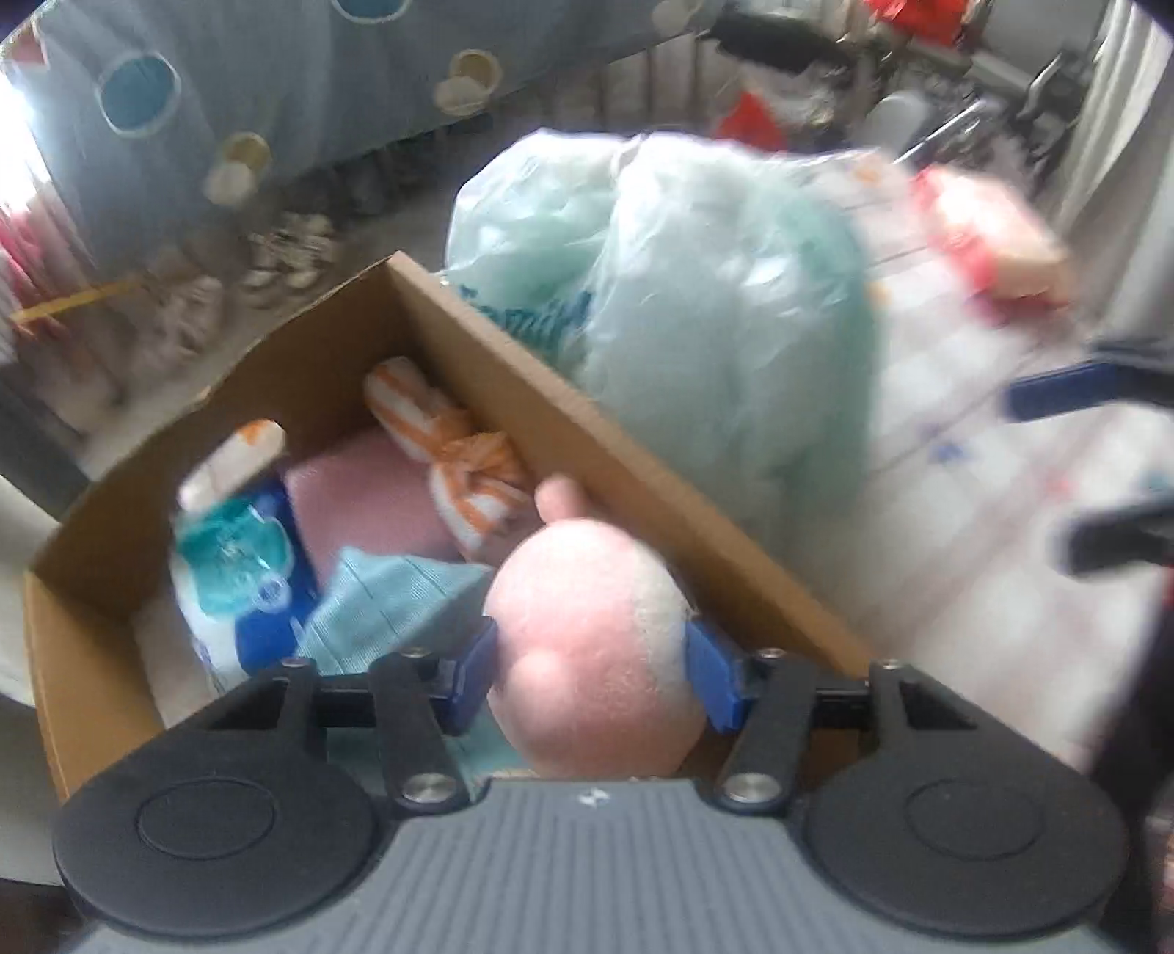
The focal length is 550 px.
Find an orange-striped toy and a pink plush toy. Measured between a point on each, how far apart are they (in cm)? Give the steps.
Orange-striped toy: pixel (456, 456), depth ≈ 27.8 cm
Pink plush toy: pixel (588, 661), depth ≈ 13.0 cm
Gap across the image ≈ 9.2 cm
Depth gap = 27.8 - 13.0 = 14.8 cm
Distance = √(gap across the image² + depth gap²) = √(9.2² + 14.8²) = 17.4 cm
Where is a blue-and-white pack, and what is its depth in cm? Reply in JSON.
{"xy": [235, 580], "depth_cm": 24.9}
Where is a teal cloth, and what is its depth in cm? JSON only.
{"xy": [382, 610], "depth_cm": 23.6}
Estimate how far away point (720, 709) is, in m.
0.10
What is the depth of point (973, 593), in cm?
26.1
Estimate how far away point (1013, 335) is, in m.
0.36
